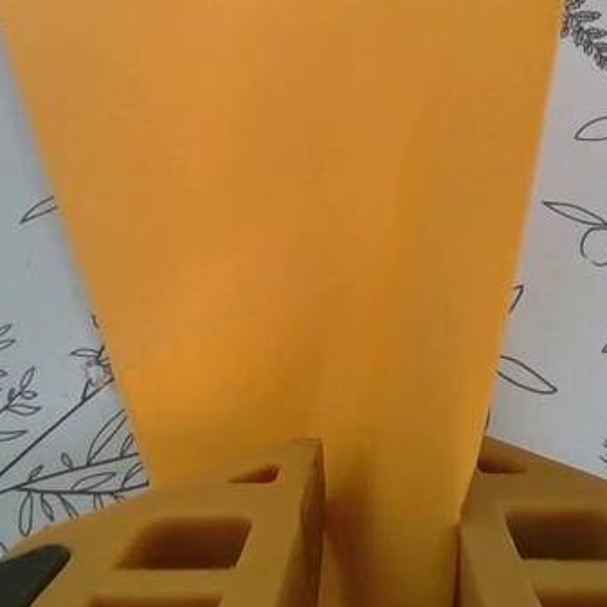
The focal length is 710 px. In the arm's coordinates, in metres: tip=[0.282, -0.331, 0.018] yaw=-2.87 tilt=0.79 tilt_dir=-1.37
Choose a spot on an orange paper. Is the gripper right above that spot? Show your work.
Orange paper: pixel (281, 98)
Going straight down, the gripper lands at: (377, 469)
Offset right in the image ≈ -0.015 m
Offset up in the image ≈ 0.055 m
Image right, in the arm's axes = (cos(yaw), sin(yaw)) = (cos(-2.87), sin(-2.87)) = (-0.963, -0.268)
Image up, in the arm's axes = (-sin(yaw), cos(yaw)) = (0.268, -0.963)
Move = offset right · image right + offset up · image up = -0.015 · (-0.963, -0.268) + 0.055 · (0.268, -0.963) = (0.029, -0.049) m
Goal = tip + move = (0.282, -0.331) + (0.029, -0.049) = (0.311, -0.380) m
Length of the move = √(0.029² + (-0.049)²) = 0.057 m
Lined up (within 0.02 m)? 0.057 ≥ 0.02, so no
